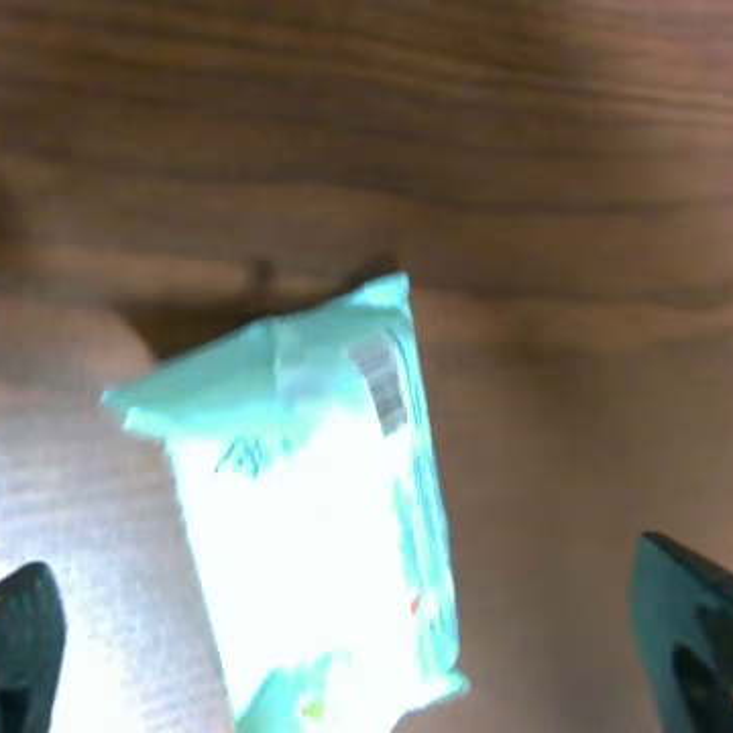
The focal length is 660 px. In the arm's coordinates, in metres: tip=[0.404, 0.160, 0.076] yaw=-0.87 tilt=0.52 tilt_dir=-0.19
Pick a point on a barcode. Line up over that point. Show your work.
Barcode: pixel (379, 345)
Spot straight below the gripper: (194, 462)
Gap right in the picture ≈ 0.036 m
Gap up in the picture ≈ 0.033 m
Picture right, in the arm's axes = (cos(yaw), sin(yaw)) = (cos(-0.87), sin(-0.87)) = (0.645, -0.764)
Picture up, in the arm's axes = (-sin(yaw), cos(yaw)) = (0.764, 0.645)
Move = gap right × picture right + gap up × picture up = 0.036 × (0.645, -0.764) + 0.033 × (0.764, 0.645) = (0.048, -0.006) m
Target = tip + move = (0.404, 0.160) + (0.048, -0.006) = (0.452, 0.154) m
Length of the move = √(0.048² + (-0.006)²) = 0.048 m
Lined up before moving (within 0.02 m)? 0.048 ≥ 0.02, so no
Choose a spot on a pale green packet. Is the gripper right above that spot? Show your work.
Pale green packet: pixel (284, 414)
Spot straight below the gripper: (194, 462)
Gap right in the picture ≈ 0.011 m
Gap up in the picture ≈ 0.019 m
Picture right, in the arm's axes = (cos(yaw), sin(yaw)) = (cos(-0.87), sin(-0.87)) = (0.645, -0.764)
Picture up, in the arm's axes = (-sin(yaw), cos(yaw)) = (0.764, 0.645)
Move = gap right × picture right + gap up × picture up = 0.011 × (0.645, -0.764) + 0.019 × (0.764, 0.645) = (0.022, 0.004) m
Target = tip + move = (0.404, 0.160) + (0.022, 0.004) = (0.426, 0.164) m
Length of the move = √(0.022² + 0.004²) = 0.022 m
Lined up (within 0.02 m)? 0.022 ≥ 0.02, so no
